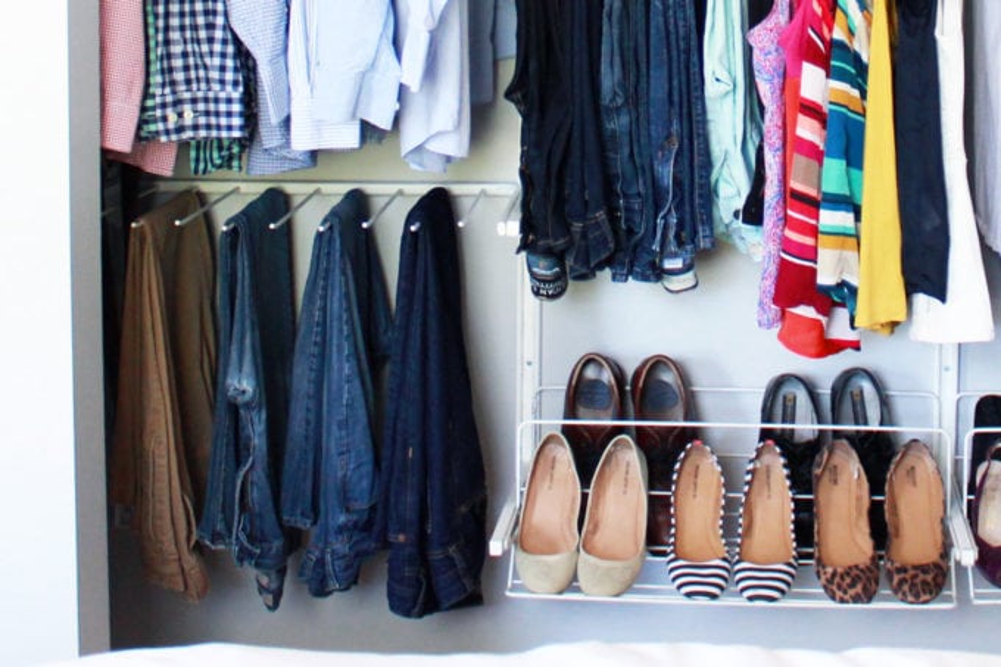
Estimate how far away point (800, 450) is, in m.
2.518
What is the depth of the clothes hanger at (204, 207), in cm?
260.2
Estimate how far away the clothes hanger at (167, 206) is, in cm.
268.0
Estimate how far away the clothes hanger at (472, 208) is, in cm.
257.3
